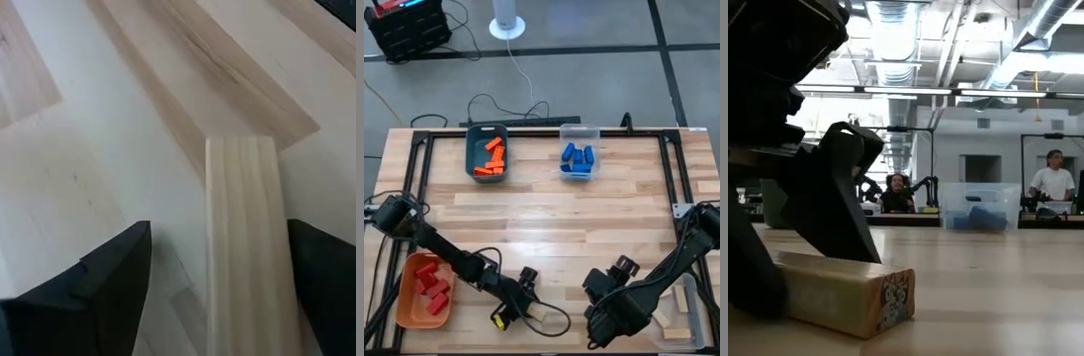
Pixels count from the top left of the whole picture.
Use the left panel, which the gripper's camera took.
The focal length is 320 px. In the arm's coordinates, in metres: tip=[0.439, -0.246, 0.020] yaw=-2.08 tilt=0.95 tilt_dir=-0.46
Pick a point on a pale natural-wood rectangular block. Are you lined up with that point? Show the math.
Pale natural-wood rectangular block: at (247, 246)
Where the gripper would land if lowered straight down: (217, 237)
Gap right in the picture: about 0.008 m
Gap up in the picture: about -0.009 m
Picture right, in the arm's axes = (cos(yaw), sin(yaw)) = (cos(-2.08), sin(-2.08)) = (-0.487, -0.873)
Picture up, in the arm's axes = (-sin(yaw), cos(yaw)) = (0.873, -0.487)
Move = gap right * picture right + gap up * picture up = 0.008 * (-0.487, -0.873) + (-0.009) * (0.873, -0.487) = (-0.012, -0.003) m
Target = tip + move = (0.439, -0.246) + (-0.012, -0.003) = (0.427, -0.249) m
Distance to move = sqrt((-0.012)^2 + (-0.003)^2) = 0.012 m
Lined up (within 0.02 m)? 0.012 < 0.02, so yes
